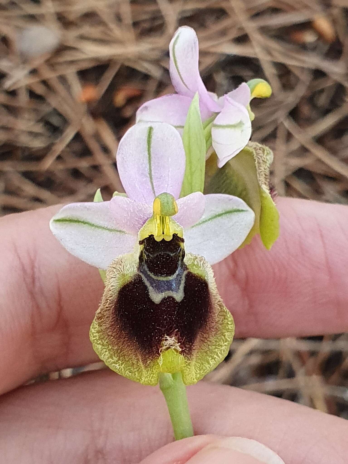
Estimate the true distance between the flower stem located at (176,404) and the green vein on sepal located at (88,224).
0.8 in
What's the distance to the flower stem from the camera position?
3.3 in
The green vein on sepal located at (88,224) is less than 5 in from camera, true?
yes
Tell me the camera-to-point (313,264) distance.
4.4 in
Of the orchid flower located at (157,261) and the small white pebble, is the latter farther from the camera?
yes
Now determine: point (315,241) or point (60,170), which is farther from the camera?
point (60,170)
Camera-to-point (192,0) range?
5.9 in
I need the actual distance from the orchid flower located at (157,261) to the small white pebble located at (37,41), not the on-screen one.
3.1 in
